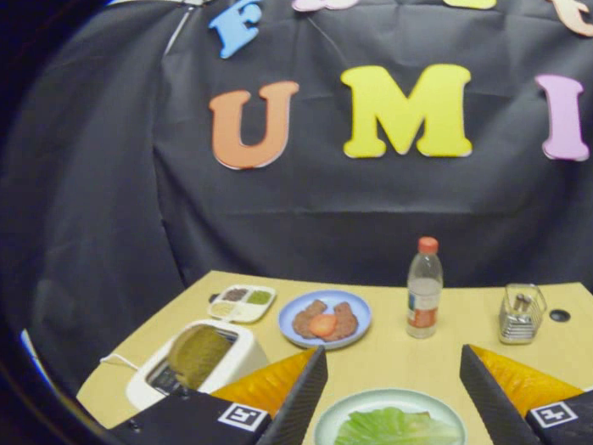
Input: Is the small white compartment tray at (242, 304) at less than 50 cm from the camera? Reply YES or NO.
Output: NO
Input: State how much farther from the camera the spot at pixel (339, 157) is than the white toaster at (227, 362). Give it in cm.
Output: I'd say 48.9 cm.
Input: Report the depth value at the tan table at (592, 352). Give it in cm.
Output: Looks like 21.3 cm.
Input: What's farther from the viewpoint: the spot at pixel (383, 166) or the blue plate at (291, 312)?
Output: The spot at pixel (383, 166), I'd say.
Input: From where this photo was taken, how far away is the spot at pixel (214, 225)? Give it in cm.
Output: Somewhere near 93.9 cm.
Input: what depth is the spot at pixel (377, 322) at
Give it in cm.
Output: I'd say 54.0 cm.
